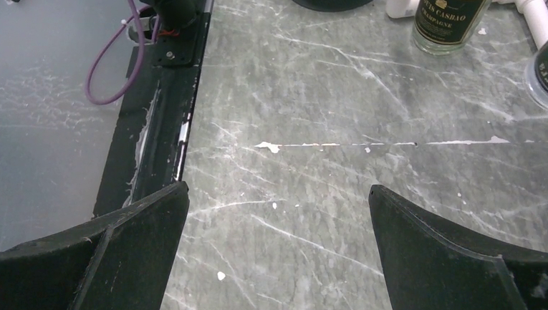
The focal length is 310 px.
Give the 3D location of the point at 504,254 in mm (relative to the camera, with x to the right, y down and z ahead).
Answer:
(50, 21, 64)

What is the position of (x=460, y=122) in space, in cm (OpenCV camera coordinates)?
(24.8, -4.3, 39.9)

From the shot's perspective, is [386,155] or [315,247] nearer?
[315,247]

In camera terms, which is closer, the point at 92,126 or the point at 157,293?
the point at 157,293

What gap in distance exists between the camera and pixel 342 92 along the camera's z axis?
0.45 m

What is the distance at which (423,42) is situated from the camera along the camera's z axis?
1.418 ft

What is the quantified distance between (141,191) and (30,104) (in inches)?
11.09

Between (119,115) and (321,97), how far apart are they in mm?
315

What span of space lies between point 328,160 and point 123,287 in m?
0.34

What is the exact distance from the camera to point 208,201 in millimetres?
420

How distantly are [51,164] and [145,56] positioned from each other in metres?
0.22

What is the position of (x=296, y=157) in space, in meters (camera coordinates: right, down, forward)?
(0.031, 0.004, 0.421)

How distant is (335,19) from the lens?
1.641ft

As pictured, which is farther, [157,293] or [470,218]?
[470,218]

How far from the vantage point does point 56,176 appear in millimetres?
475

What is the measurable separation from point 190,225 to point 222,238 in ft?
0.15

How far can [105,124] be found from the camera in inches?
19.52

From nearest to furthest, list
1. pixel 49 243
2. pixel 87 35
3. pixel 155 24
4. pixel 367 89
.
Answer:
pixel 49 243, pixel 367 89, pixel 155 24, pixel 87 35

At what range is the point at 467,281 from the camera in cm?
6.5

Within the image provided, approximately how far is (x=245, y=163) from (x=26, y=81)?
44.3 cm

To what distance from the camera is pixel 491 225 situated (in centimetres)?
34.7

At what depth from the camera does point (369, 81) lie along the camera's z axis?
17.57 inches

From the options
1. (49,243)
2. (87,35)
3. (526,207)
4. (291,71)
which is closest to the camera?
(49,243)
